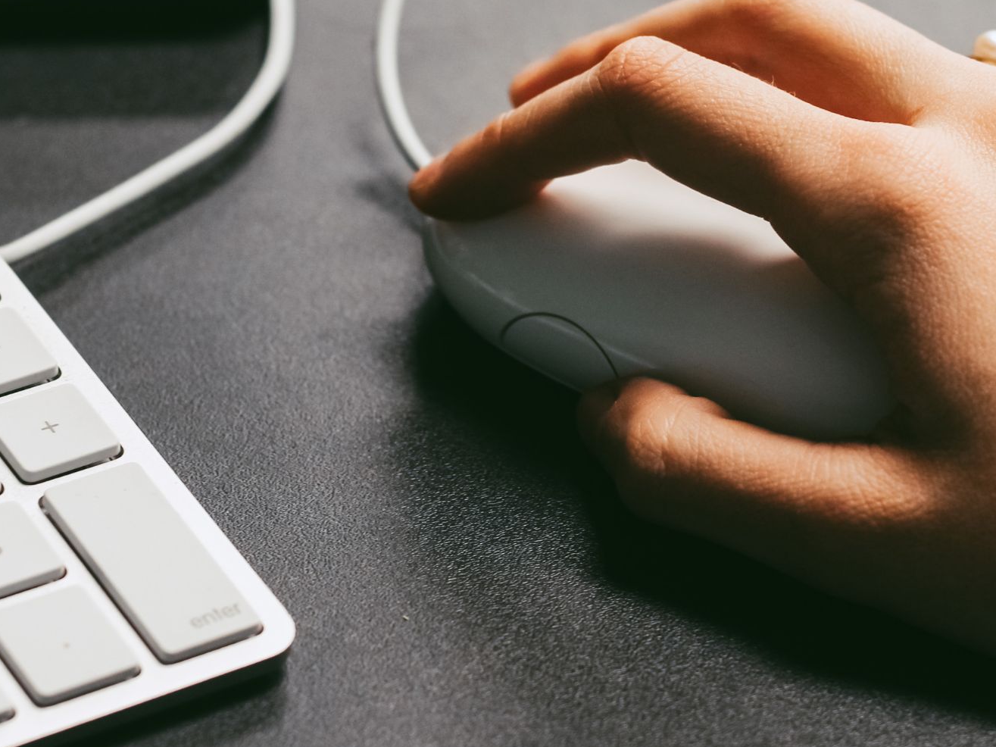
Measured side to side, is the enter key at (149,562) larger than 4 cm? Write 1 for yes and 0 for no. 0
Where along the depth axis is the white computer mouse at (661,298), counting from the camera? (in centimeters) Round it. 35 cm
Find the distance between the enter key at (149,562) and the camera. (in centimeters) Round it. 31 cm
